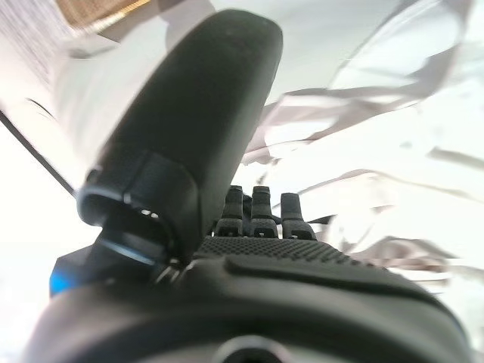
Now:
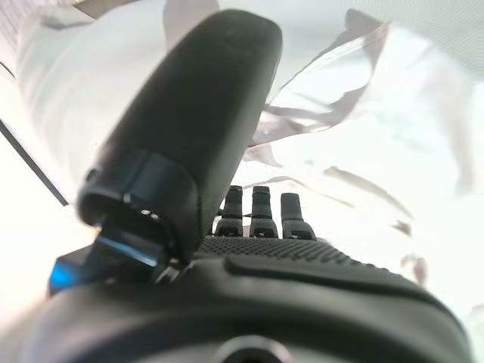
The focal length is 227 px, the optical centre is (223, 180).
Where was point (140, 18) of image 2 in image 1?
[164, 31]
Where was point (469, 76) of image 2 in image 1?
out of view
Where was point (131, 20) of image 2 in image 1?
[155, 35]
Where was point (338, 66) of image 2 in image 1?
[413, 29]
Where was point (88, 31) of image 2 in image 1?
[113, 55]
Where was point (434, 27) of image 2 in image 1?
out of view
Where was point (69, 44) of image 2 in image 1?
[98, 71]
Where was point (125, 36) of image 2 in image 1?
[152, 52]
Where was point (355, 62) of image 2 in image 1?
[435, 20]
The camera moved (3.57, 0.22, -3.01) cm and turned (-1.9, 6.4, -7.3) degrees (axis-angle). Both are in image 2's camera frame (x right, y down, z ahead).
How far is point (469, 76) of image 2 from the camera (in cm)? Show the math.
Match in image 1: out of view, so can't triangulate
Estimated depth ≈ 19.4 cm
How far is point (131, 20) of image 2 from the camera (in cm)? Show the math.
Match in image 1: (155, 35)
Lens distortion: small
With the camera's turn undone = (155, 35) rotated by (1.9, -6.4, 7.3) degrees = (145, 9)
Shift in x = 145 - 131 = 14 px
Pixels from centre = 145 - 223 = -78 px
Depth = (focal length × move right - pixels from centre × move ahead) / shift = (227 × 3.57 - (-78) × (-3.01)) / 14 = (810.39 - 234.78) / 14 = 575.61 / 14 = 41.1 cm
